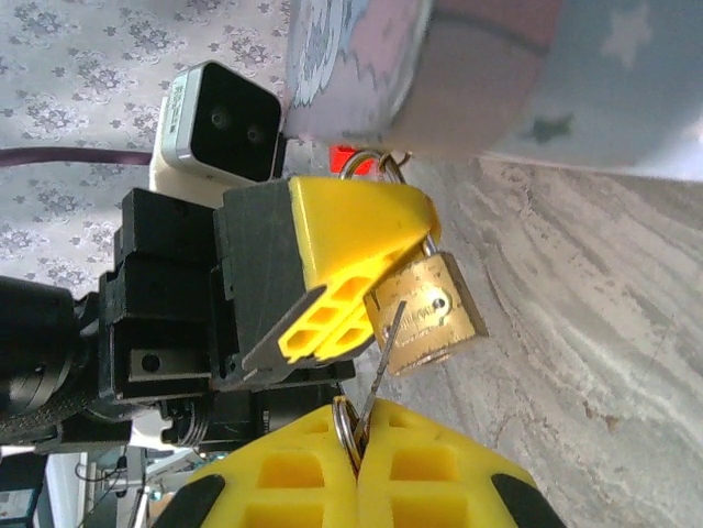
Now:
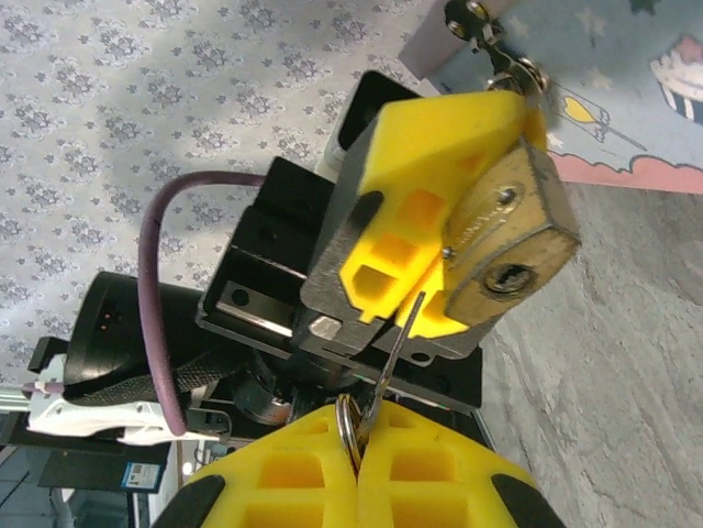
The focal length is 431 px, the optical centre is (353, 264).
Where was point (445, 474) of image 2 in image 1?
on the gripper
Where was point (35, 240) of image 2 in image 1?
out of view
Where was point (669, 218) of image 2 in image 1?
[448, 163]
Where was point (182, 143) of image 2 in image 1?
[16, 122]
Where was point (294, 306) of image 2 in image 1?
moved
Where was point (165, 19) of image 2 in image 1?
out of view
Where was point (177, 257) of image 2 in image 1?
[25, 254]
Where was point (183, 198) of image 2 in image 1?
[27, 186]
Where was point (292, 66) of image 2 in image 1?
[140, 36]
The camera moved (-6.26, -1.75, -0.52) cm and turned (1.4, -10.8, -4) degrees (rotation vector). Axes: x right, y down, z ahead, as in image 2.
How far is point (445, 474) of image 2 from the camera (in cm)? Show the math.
In image 1: it moves with the camera, so can't triangulate
Depth ≈ 6.9 cm
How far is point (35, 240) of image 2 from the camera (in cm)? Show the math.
In image 1: out of view, so can't triangulate
Depth ≈ 69.6 cm
